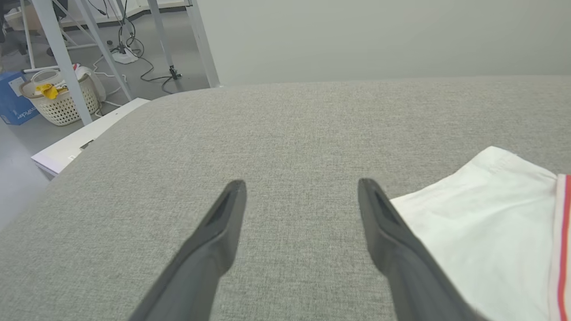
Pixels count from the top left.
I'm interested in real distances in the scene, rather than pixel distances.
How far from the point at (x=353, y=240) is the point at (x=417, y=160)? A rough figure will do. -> About 9 cm
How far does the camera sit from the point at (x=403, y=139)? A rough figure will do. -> About 24 cm
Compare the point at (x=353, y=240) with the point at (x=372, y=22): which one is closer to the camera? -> The point at (x=353, y=240)
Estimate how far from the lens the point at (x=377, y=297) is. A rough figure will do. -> About 14 cm
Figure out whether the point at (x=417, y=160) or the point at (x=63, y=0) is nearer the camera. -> The point at (x=417, y=160)
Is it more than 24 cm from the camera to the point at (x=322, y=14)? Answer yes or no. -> Yes
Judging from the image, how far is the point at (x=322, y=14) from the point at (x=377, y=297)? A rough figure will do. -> About 51 cm
